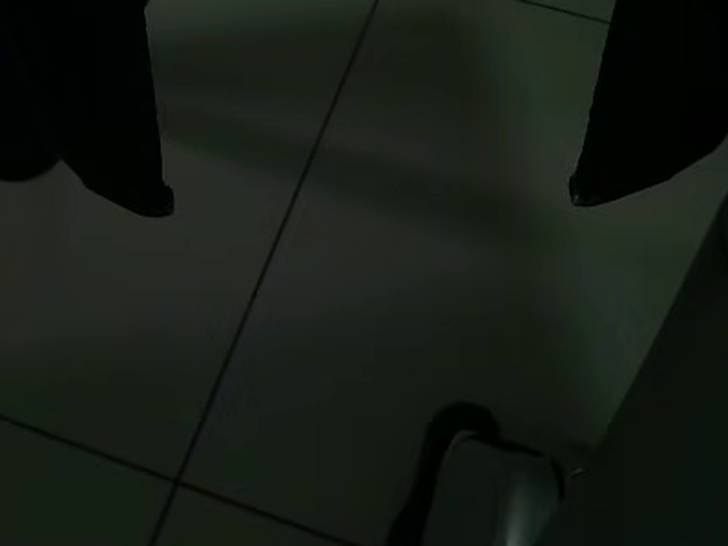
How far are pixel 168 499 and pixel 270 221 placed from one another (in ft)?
0.822

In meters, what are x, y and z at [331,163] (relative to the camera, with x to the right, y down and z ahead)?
(-0.031, -0.101, 0.674)

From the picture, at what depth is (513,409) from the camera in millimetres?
584

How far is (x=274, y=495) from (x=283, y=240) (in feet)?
0.718

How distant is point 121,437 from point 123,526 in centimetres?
6.8

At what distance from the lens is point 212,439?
563mm

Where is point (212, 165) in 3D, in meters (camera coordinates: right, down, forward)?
(-0.141, -0.100, 0.669)

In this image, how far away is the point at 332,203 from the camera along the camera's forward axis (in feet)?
2.152

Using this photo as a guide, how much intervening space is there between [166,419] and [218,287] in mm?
120

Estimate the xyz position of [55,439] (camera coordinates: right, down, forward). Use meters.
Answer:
(-0.245, 0.132, 0.558)

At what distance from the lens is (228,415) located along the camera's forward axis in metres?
0.571

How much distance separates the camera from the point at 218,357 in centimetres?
59.2

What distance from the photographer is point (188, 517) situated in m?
0.537

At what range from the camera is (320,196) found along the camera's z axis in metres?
0.658

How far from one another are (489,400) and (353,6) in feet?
1.410

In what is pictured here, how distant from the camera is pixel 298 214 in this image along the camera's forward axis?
65.0 cm

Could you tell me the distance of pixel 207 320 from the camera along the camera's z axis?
60.5 centimetres

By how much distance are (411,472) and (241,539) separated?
0.454 ft
